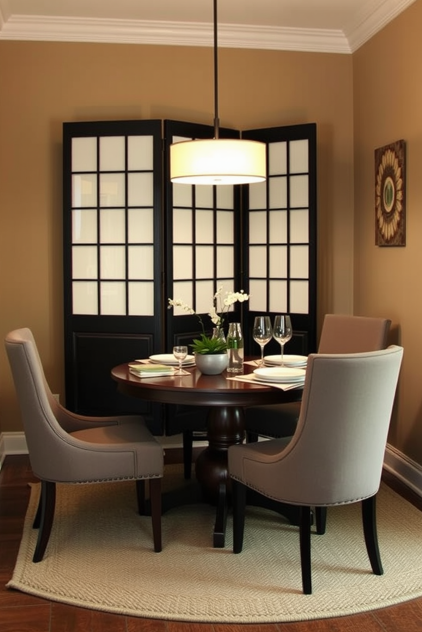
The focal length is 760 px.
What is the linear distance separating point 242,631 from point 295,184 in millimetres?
3019

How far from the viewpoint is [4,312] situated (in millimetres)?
4909

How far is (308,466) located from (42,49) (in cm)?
336

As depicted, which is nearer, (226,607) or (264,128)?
(226,607)

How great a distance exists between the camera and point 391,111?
4.45 m

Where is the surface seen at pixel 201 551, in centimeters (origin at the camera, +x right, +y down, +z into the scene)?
(-4, 102, 331)

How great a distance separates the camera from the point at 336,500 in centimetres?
287

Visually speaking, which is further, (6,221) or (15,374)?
(6,221)

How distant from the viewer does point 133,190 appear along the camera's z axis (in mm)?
4781

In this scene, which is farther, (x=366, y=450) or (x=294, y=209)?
(x=294, y=209)

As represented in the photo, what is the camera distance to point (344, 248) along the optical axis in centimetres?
519

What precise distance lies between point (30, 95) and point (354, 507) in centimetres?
321

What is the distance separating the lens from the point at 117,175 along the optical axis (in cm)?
477

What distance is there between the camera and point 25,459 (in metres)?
4.84

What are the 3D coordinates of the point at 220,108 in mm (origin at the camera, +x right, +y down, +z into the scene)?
(61, -1397, 5044)

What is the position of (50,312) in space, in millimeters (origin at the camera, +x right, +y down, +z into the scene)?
(-1048, -20, 4949)

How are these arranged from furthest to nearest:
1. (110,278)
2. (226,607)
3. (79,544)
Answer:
(110,278), (79,544), (226,607)

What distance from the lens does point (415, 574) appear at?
10.2 feet

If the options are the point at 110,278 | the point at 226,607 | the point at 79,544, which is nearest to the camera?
the point at 226,607

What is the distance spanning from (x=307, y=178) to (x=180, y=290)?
3.57 ft

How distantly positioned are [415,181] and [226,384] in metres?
1.66

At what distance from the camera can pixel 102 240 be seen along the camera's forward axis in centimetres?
480

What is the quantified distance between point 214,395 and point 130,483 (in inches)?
50.8
